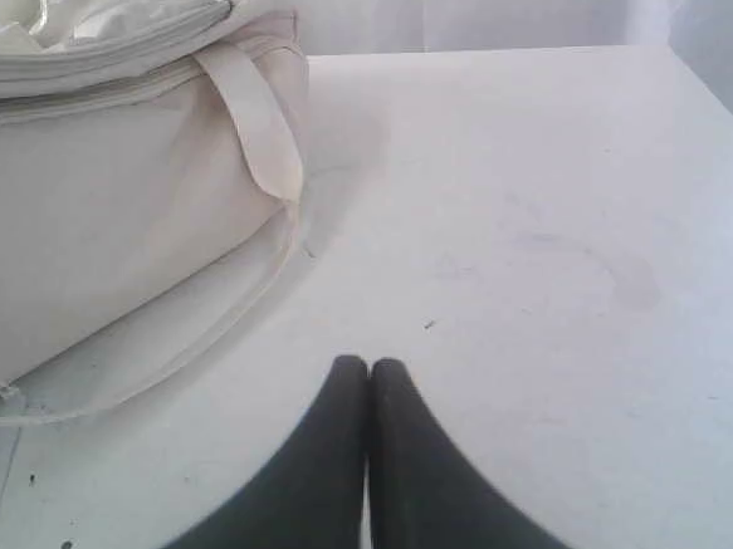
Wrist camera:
**Question:** Need the farther of the spot at (x=630, y=170) and the spot at (x=58, y=62) from the camera.
**Answer:** The spot at (x=630, y=170)

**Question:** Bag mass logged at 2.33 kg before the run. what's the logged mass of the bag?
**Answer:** The bag's logged mass is 2.33 kg.

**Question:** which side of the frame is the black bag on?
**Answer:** left, but it's off-white, not black

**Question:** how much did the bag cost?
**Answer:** can't tell from the photo

**Question:** How far away does the duffel bag at (x=108, y=191) sit from the point where this was shot? Report lengths in millimetres.
**Answer:** 340 mm

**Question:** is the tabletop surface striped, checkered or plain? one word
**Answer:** Plain

